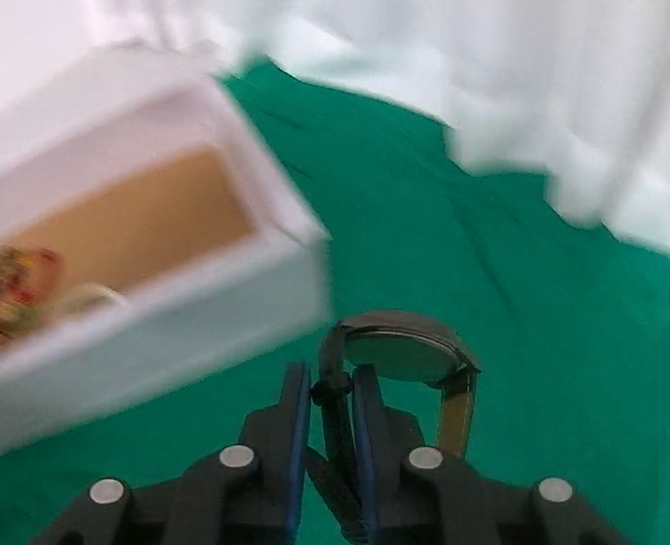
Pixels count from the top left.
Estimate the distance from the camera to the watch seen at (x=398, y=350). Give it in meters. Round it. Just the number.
0.14
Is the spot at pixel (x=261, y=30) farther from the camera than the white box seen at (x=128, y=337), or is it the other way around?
spot at pixel (x=261, y=30)
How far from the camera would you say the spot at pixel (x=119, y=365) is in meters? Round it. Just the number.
0.27
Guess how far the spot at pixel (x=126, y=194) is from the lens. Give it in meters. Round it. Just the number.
0.45
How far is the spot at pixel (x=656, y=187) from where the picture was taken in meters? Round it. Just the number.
0.30
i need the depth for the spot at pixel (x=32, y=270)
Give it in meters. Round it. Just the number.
0.38
